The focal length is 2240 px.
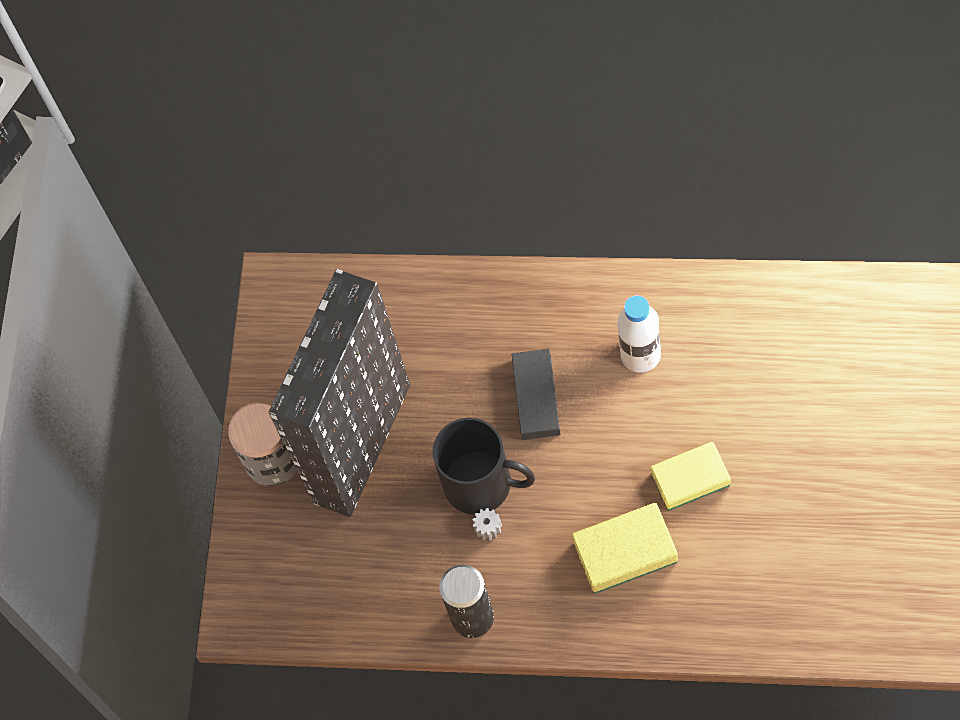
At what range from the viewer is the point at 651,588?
2749 mm

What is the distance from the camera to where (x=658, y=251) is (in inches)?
144.53

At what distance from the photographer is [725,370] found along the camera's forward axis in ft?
9.364

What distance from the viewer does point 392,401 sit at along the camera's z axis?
2.833 meters

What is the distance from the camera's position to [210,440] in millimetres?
3544

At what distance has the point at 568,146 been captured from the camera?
3.765 m

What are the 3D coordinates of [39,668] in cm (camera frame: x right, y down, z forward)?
(-68.6, 48.1, 349.0)

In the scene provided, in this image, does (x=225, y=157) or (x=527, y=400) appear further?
(x=225, y=157)

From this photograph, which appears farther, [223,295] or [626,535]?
[223,295]

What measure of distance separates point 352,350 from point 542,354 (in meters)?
0.347

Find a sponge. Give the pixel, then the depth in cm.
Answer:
(690, 476), 277.5 cm

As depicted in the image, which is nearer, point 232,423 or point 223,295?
point 232,423

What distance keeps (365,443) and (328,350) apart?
234mm

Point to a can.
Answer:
[466,601]

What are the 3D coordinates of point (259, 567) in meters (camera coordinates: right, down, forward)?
(-0.277, 0.260, 2.810)

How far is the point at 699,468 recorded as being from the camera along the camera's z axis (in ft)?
9.115

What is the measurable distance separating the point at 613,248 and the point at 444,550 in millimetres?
1016

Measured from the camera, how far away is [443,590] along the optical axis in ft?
8.640

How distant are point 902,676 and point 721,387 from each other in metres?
0.431
